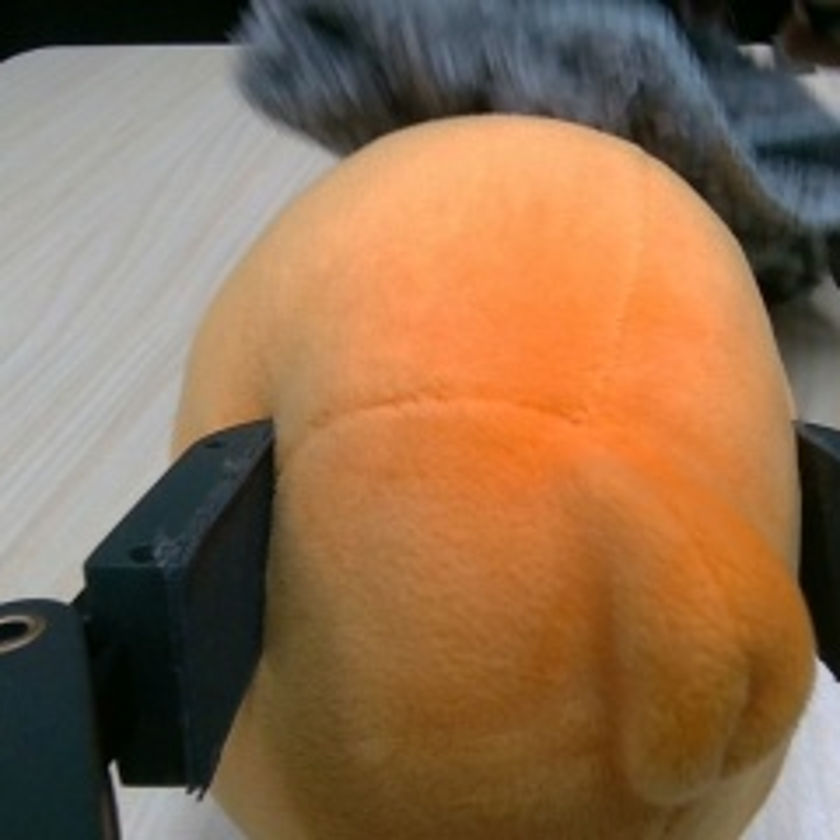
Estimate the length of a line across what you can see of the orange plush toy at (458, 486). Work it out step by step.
Actual size ≈ 5.9 cm
Edge pixels: (279, 501), (792, 461)
Apparent size = √((792 − 279)² + (501 − 461)²) = 515 px
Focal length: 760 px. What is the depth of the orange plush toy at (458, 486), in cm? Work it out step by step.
Distance from the camera = focal length × actual size / apparent size = 760 × 5.9 / 515 = 8.7 cm
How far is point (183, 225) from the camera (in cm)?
33.0
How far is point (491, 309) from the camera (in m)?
0.082
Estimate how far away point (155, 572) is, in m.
0.064
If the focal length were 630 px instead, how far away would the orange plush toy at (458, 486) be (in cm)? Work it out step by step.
Distance from the camera = focal length × actual size / apparent size = 630 × 5.9 / 515 = 7.2 cm
